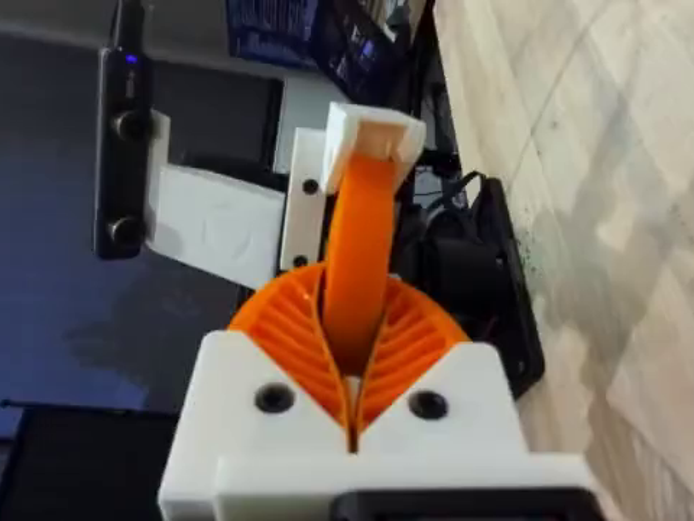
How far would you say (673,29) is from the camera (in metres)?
0.291

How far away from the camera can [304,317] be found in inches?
5.68

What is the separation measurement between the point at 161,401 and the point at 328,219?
2.045 metres

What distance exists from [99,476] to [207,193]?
5.282 ft

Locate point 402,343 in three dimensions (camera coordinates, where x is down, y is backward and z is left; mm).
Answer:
(21, -137, -14)

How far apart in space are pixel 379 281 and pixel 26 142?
2.878 metres

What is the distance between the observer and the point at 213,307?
2316mm

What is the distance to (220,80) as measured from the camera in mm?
2867

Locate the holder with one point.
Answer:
(370, 133)

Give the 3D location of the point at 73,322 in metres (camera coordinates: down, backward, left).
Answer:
(0.253, -2.164, 1.128)

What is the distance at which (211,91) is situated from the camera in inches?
110.85

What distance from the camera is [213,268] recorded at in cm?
30.5

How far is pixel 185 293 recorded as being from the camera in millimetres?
2320

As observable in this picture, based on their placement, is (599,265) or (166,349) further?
(166,349)

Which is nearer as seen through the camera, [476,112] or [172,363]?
[476,112]

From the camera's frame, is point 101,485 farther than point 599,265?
Yes

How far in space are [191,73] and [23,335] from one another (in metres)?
1.588

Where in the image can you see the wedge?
(359, 217)

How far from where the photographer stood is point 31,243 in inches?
89.84
